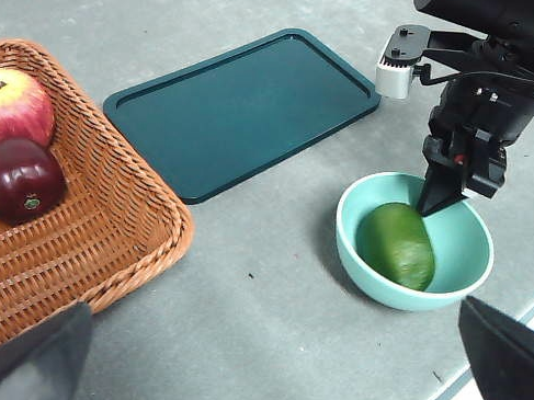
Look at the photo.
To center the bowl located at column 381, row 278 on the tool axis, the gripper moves 3 in right and 4 in down.
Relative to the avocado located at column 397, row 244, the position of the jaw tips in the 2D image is lower.
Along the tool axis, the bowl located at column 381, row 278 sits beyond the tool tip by 8 in.
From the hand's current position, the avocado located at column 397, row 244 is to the right.
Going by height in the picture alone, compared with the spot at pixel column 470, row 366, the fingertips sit higher.
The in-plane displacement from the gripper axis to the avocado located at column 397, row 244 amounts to 4 in right and 4 in down.
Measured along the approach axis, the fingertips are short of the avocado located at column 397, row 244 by 9 in.
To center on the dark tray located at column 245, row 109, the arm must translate left.
